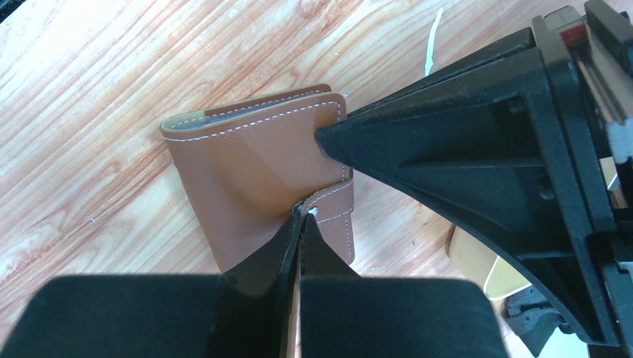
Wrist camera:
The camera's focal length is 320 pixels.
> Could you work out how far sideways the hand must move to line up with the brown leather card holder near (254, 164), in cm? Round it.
left: 2 cm
